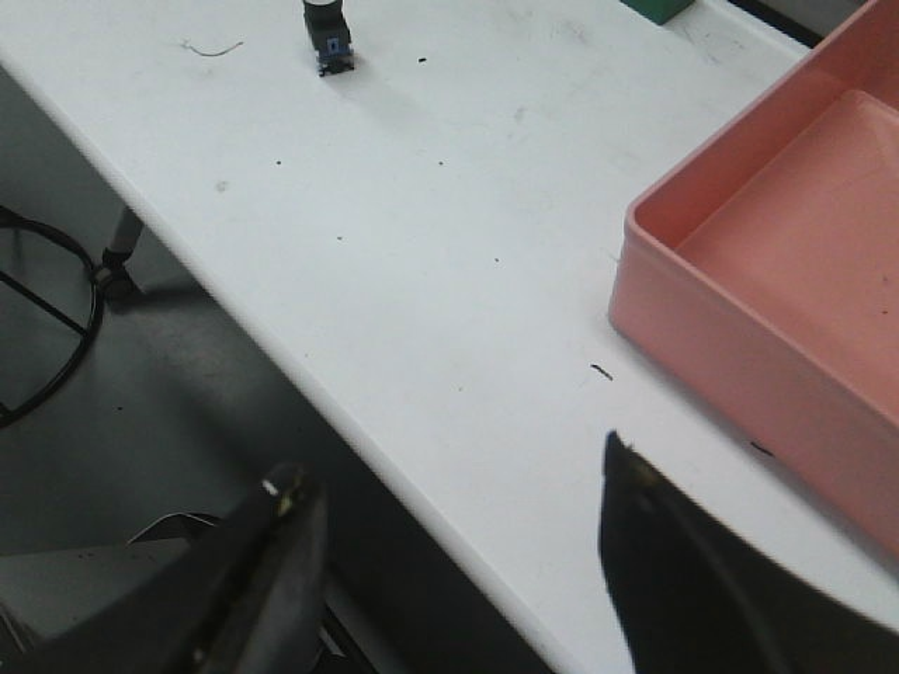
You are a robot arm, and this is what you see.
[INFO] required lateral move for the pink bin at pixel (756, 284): right
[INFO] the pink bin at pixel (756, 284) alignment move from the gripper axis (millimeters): right by 194, then down by 64
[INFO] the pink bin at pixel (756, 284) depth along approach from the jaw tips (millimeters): 330
